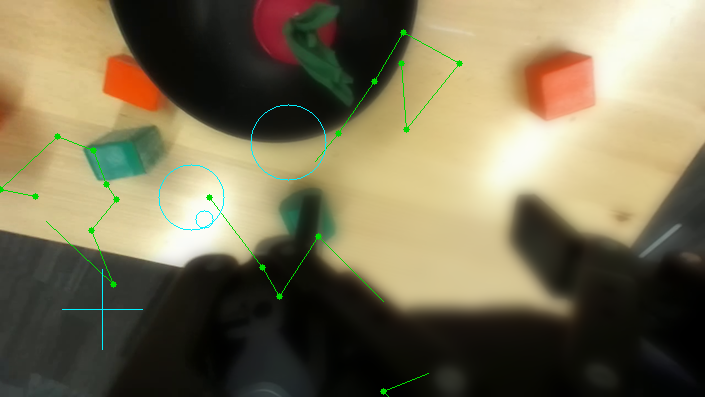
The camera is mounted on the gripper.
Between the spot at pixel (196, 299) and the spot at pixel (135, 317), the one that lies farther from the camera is the spot at pixel (135, 317).
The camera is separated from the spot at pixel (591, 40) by 30.0 centimeters.
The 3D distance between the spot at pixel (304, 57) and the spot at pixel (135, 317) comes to 157.1 centimeters.
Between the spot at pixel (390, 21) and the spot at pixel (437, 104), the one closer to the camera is the spot at pixel (390, 21).
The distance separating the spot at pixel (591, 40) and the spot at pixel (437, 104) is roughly 12.0 centimeters.
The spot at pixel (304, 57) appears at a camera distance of 24.8 centimeters.
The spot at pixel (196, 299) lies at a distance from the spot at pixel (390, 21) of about 21.3 centimeters.
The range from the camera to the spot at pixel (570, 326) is 7.8 centimeters.
